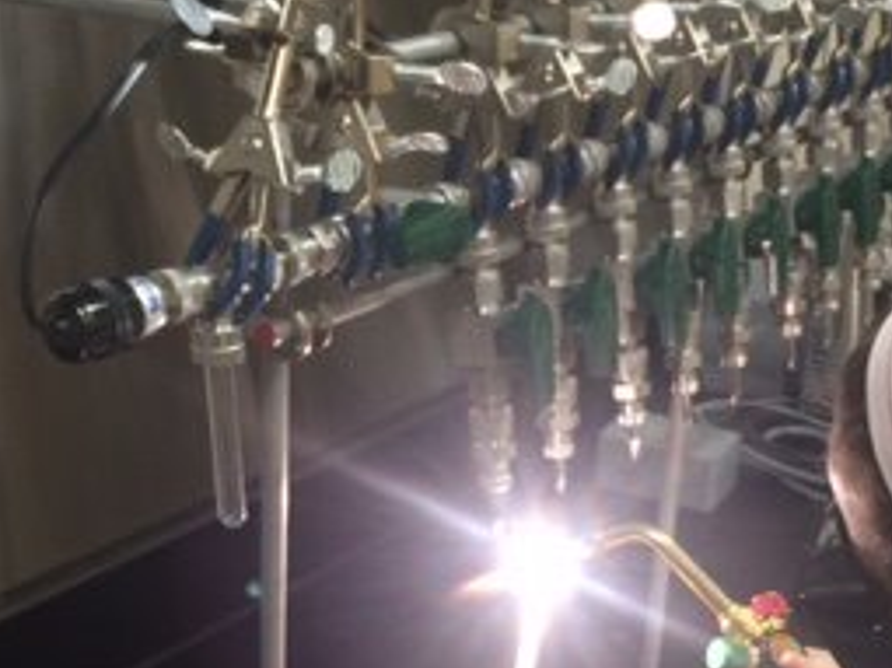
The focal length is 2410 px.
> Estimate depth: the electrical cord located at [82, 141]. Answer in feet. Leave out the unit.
3.9
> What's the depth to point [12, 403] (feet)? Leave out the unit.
4.0
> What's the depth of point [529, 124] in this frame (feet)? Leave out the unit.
3.3
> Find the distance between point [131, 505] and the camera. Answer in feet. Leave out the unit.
4.3
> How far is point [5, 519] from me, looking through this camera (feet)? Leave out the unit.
4.1
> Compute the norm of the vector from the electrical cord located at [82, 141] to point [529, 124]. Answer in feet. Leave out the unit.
0.9
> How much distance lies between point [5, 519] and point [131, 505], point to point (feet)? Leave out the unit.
0.3
